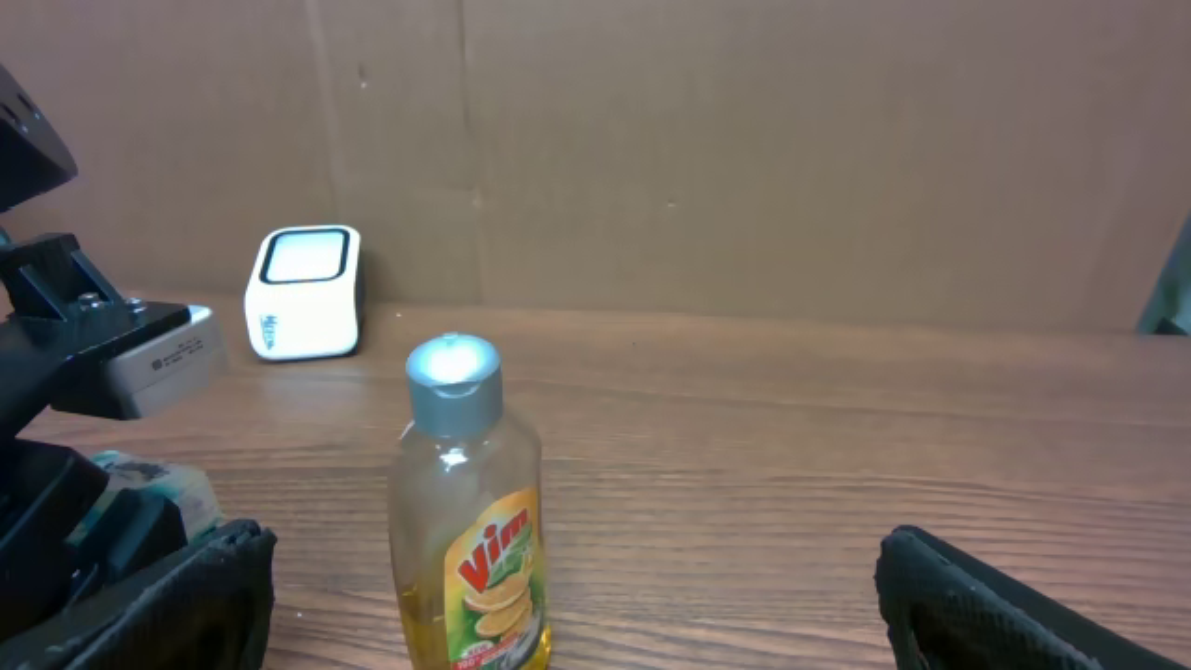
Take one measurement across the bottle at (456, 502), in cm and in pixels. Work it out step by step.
Physical size ~ 5.3 cm
Endpoints: (390, 506), (538, 499)
Size in the image = sqrt((538 - 390)**2 + (506 - 499)**2) = 148 px
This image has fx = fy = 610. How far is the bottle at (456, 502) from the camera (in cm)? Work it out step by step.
Distance from the camera = focal length * physical size / size in the image = 610 * 5.3 / 148 = 21.8 cm
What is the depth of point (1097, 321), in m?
0.594
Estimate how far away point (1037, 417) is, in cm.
45.9
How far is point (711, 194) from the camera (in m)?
0.576
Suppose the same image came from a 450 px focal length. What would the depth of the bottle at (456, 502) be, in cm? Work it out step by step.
Distance from the camera = focal length * physical size / size in the image = 450 * 5.3 / 148 = 16.1 cm
